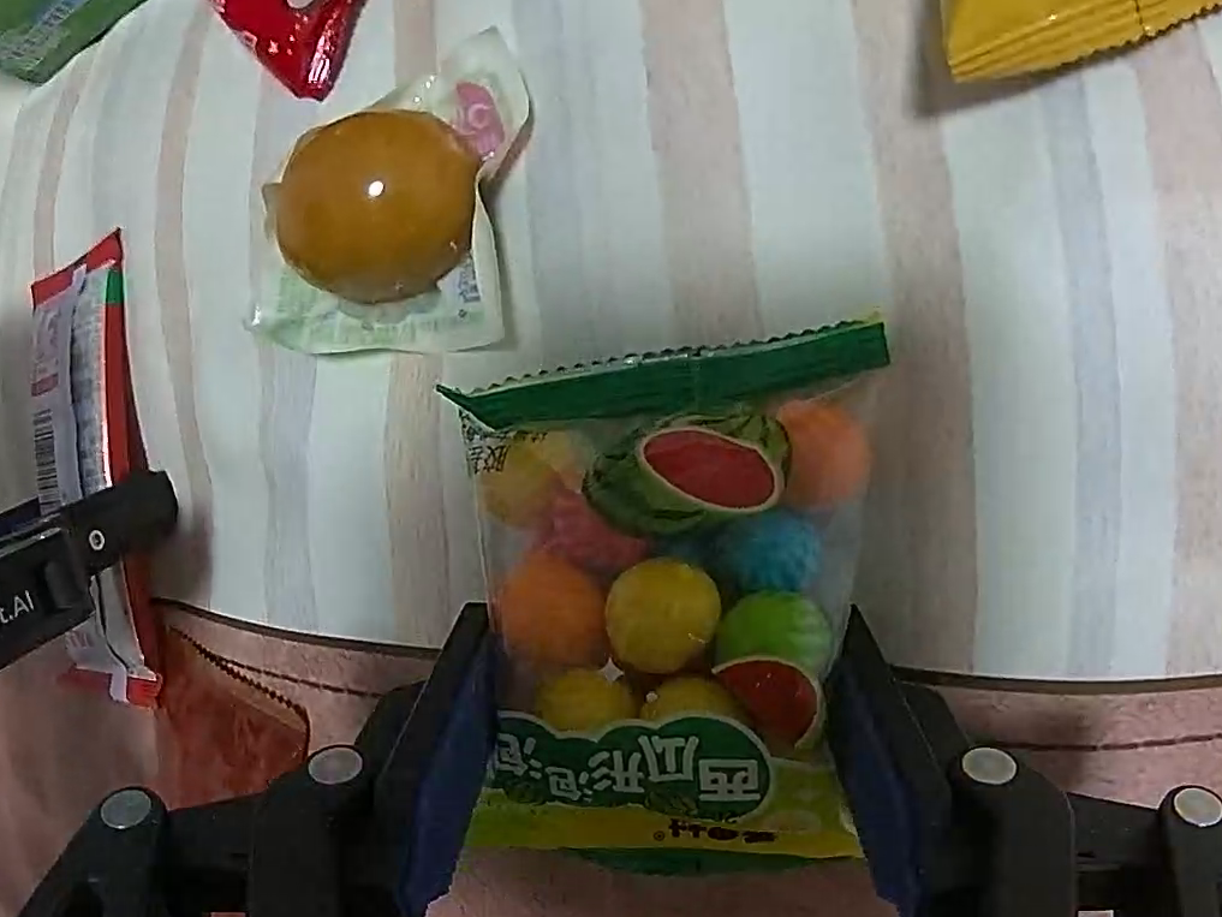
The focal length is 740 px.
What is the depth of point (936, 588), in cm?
12.7
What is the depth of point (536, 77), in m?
0.15
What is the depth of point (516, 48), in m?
0.15
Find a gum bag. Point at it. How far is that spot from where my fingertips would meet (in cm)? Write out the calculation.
Where the fingertips would meet: at (669, 616), depth: about 12.9 cm
Gum bag: at (677, 578), depth: about 9.6 cm
Forward = object depth - fingertip depth = 9.6 - 12.9 = -3.3 cm
Right of the fingertips: about 0.1 cm
Down from the fingertips: about -1.5 cm
Straight-line distance = sqrt(forward^2 + right^2 + down^2) = sqrt((-3.3)^2 + 0.1^2 + (-1.5)^2) = 3.6 cm
